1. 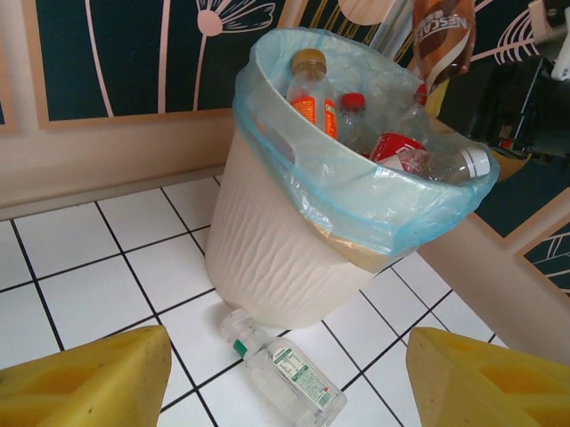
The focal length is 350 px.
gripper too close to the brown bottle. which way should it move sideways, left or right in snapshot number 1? left
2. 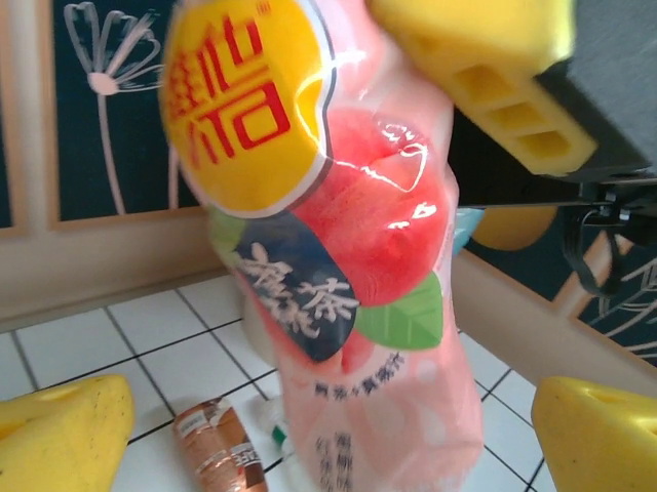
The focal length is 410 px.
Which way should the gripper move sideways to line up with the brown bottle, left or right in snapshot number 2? left
